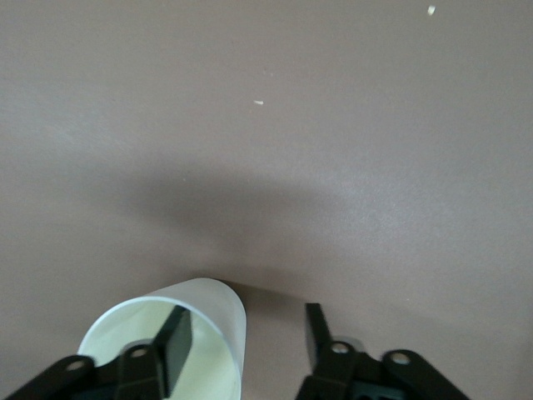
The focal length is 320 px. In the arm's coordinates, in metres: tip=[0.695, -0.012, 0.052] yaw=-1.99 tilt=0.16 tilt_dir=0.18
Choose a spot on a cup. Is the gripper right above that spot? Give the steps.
Cup: pixel (217, 310)
Going straight down, the gripper lands at: (259, 291)
Offset right in the picture: about -0.014 m
Offset up in the picture: about 0.006 m, ignoring height (the point only appears below the landing spot because of the viewpoint)
Picture right, in the arm's axes = (cos(yaw), sin(yaw)) = (cos(-1.99), sin(-1.99)) = (-0.407, -0.913)
Picture up, in the arm's axes = (-sin(yaw), cos(yaw)) = (0.913, -0.407)
Move = offset right * picture right + offset up * picture up = -0.014 * (-0.407, -0.913) + 0.006 * (0.913, -0.407) = (0.011, 0.010) m
New position = tip + move = (0.695, -0.012) + (0.011, 0.010) = (0.706, -0.002) m
Length of the move = sqrt(0.011^2 + 0.010^2) = 0.015 m
Lined up (within 0.02 m)? 0.015 < 0.02, so yes
